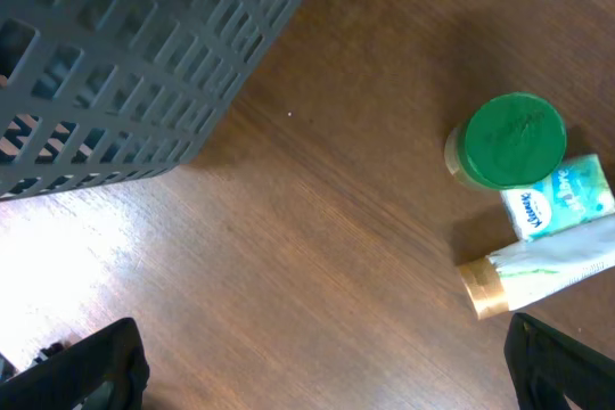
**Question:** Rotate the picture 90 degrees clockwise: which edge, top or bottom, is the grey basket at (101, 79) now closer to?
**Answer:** Top

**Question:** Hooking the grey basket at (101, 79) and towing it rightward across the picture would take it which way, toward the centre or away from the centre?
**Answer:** Toward the centre

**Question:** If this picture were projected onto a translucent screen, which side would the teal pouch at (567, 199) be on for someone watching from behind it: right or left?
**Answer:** Left

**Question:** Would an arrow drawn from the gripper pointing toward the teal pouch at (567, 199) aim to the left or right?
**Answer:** Right

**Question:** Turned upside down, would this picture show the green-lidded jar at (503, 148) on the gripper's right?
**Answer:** No

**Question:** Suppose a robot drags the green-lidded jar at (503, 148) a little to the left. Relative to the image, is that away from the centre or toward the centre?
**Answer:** Toward the centre

